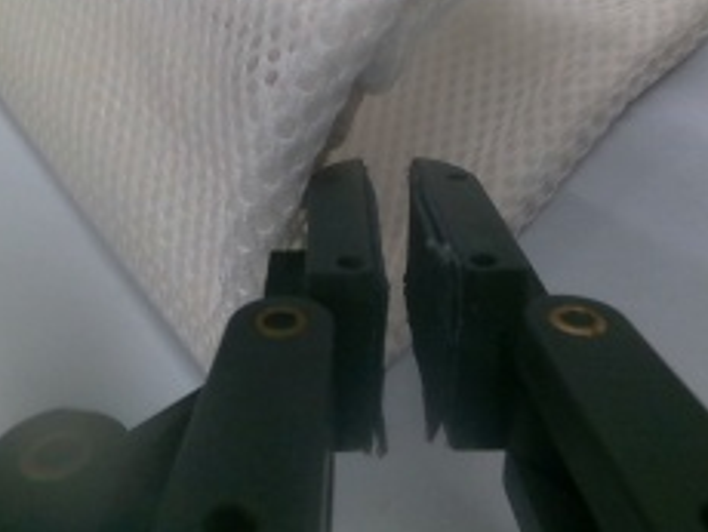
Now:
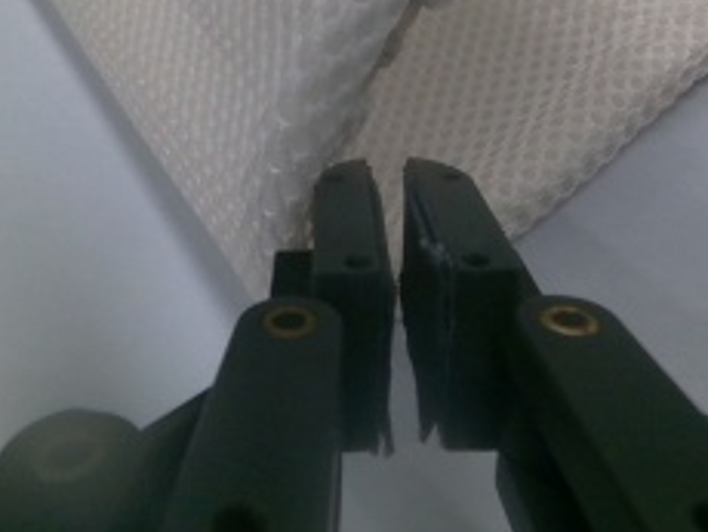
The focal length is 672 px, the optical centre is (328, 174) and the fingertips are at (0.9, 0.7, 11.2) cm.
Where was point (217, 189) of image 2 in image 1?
[186, 275]
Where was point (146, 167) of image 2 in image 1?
[113, 259]
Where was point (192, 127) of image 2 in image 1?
[157, 216]
